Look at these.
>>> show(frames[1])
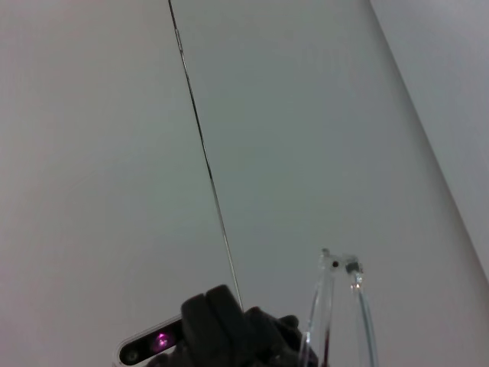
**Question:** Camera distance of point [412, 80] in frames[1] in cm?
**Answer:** 71.7 centimetres

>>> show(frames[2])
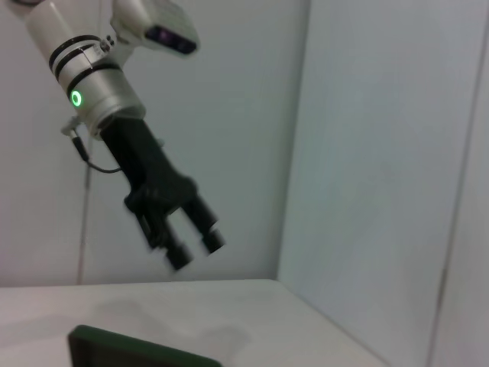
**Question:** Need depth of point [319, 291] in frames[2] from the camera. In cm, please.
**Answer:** 76.0 centimetres

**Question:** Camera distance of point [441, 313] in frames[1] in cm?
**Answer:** 66.1 centimetres

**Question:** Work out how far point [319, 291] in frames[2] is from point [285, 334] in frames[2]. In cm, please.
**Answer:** 13.1 centimetres

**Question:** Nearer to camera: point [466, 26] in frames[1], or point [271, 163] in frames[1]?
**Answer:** point [466, 26] in frames[1]

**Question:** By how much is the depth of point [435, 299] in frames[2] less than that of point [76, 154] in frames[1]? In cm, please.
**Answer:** 16.0 centimetres

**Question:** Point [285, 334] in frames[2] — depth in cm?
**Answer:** 65.0 centimetres

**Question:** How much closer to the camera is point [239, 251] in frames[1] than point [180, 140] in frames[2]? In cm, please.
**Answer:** 12.8 centimetres

